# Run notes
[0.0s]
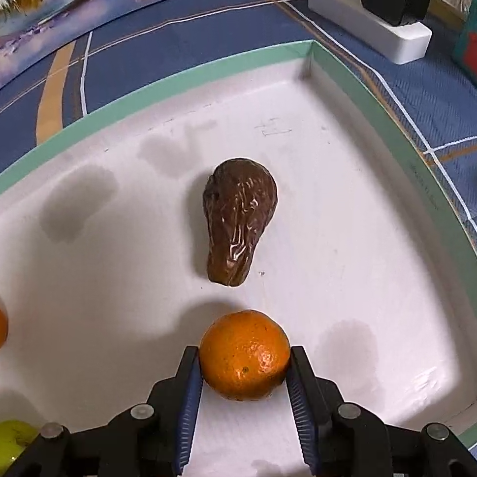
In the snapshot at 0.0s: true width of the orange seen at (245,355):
1.3 inches
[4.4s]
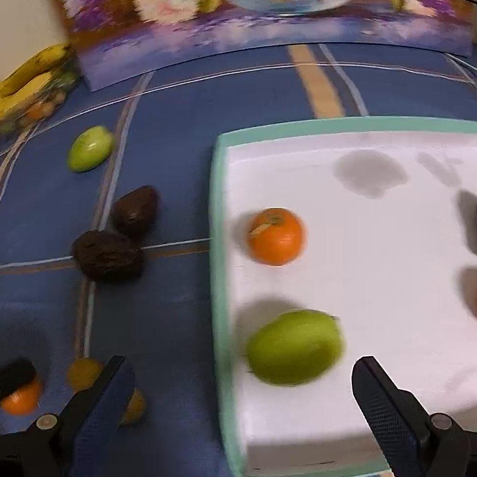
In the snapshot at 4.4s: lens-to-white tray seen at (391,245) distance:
7.2 inches
